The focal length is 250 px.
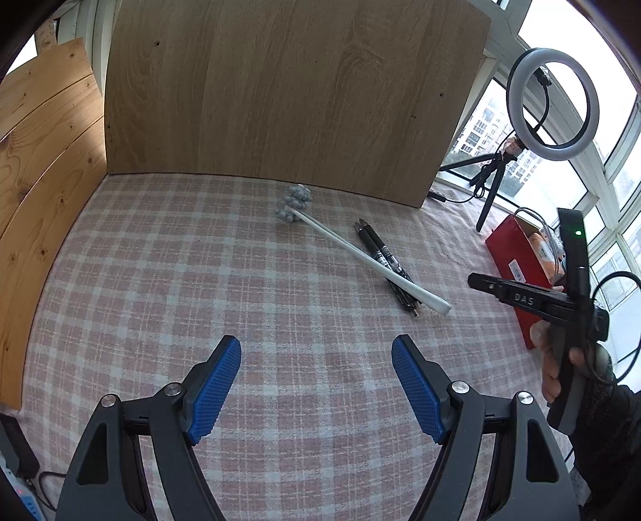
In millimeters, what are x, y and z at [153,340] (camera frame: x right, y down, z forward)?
(-149, 63, 182)

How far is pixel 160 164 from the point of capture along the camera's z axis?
29.1 cm

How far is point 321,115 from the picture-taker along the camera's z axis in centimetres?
28.5

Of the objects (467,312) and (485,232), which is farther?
(485,232)

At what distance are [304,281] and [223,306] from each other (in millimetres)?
89

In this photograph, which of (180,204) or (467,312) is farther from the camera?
(467,312)

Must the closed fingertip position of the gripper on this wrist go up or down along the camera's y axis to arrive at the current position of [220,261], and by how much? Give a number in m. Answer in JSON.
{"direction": "up", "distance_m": 0.046}

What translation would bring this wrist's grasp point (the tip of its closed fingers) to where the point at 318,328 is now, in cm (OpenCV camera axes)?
(0.2, 2.0, 10.5)

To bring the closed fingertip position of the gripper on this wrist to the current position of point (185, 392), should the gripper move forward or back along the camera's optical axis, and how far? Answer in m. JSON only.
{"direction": "back", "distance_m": 0.061}

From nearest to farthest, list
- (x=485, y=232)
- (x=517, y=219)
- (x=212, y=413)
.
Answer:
(x=212, y=413) < (x=517, y=219) < (x=485, y=232)

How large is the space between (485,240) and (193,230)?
0.535 m

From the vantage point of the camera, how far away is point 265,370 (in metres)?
0.199

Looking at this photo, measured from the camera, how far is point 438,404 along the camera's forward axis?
6.3 centimetres

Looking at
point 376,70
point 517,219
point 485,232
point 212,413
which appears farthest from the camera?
point 485,232

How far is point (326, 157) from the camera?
330 millimetres

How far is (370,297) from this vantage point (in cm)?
27.2

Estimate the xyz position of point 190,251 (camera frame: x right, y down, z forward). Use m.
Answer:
(-0.138, -0.022, 0.245)

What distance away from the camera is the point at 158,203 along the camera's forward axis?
26.9 centimetres

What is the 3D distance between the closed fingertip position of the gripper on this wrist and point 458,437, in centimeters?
9.2

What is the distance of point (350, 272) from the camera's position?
28.5 cm

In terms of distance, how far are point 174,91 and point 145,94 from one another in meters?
0.049

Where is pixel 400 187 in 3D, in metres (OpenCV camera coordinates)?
(0.140, -0.141, 0.378)

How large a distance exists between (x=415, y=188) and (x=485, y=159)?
216 mm

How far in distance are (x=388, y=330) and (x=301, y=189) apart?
0.183m

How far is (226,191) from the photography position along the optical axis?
12.22 inches

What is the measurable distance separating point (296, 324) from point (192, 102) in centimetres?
31.3
